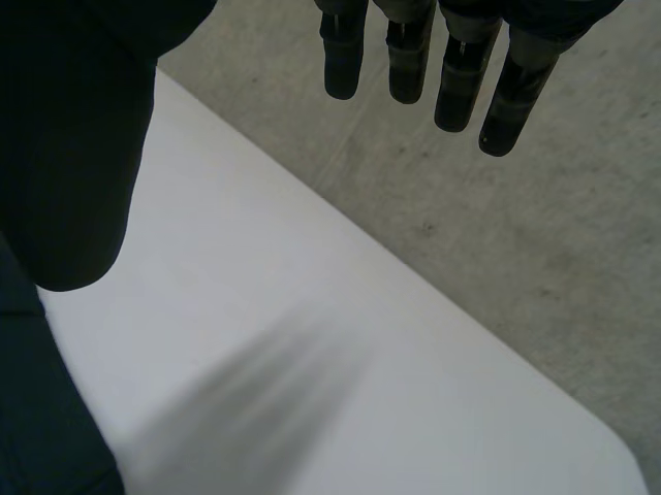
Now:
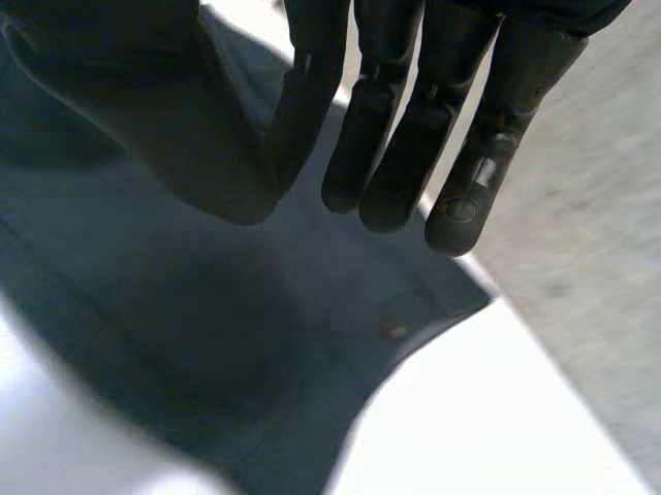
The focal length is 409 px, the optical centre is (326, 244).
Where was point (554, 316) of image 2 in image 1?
[431, 253]
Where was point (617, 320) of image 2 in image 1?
[476, 242]
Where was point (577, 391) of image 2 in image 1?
[465, 309]
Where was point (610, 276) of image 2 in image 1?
[462, 208]
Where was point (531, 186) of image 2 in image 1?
[382, 150]
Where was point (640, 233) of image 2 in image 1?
[472, 167]
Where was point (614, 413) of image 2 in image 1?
[495, 317]
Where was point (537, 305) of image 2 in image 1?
[416, 249]
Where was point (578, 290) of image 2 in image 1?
[442, 226]
